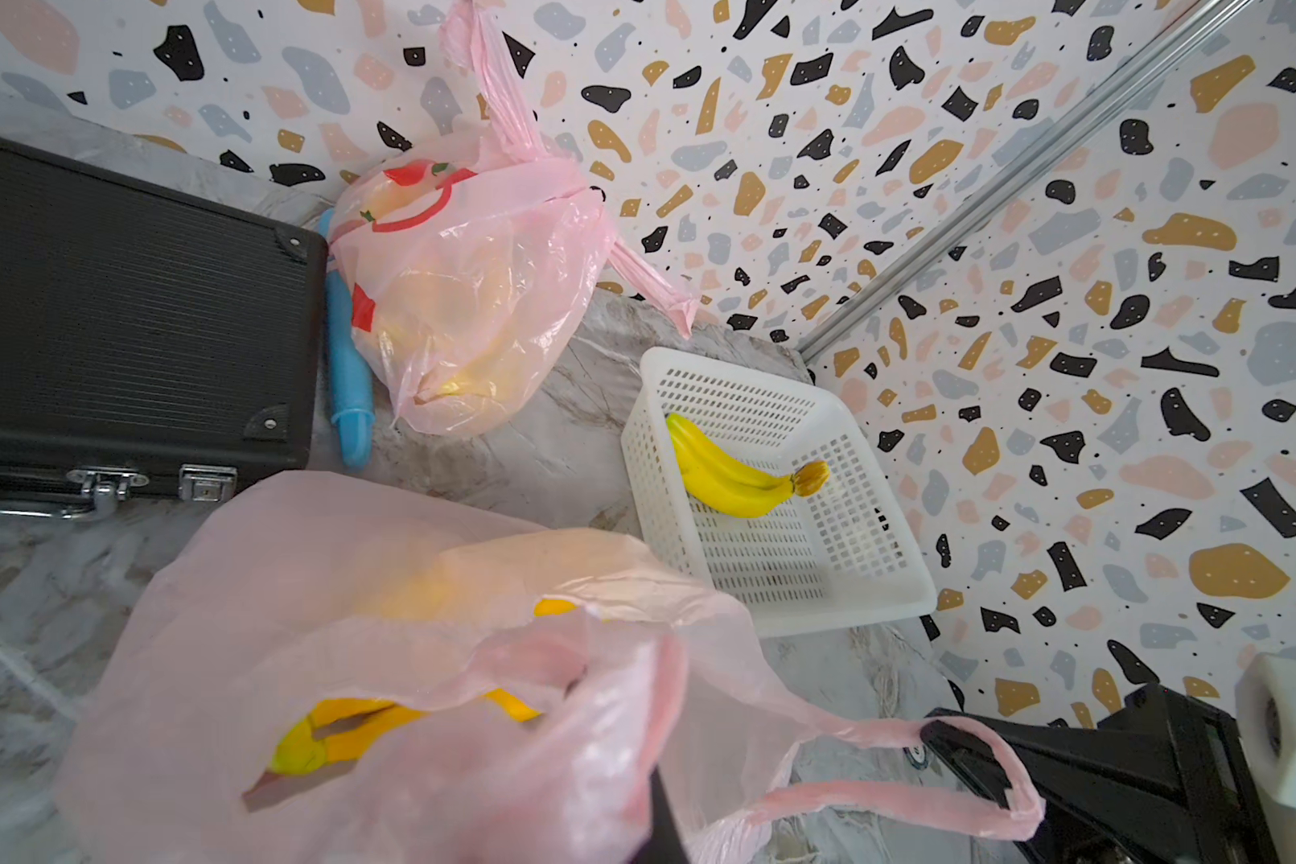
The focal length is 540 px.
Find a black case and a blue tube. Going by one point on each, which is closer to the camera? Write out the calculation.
Black case: at (84, 318), depth ≈ 31.4 cm
Blue tube: at (352, 416), depth ≈ 40.8 cm
Depths: 31.4 < 40.8
Answer: black case
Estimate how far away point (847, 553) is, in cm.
66.2
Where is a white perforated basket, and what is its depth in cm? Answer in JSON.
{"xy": [824, 564], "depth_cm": 67.0}
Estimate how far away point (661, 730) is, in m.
0.08
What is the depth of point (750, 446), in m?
0.69
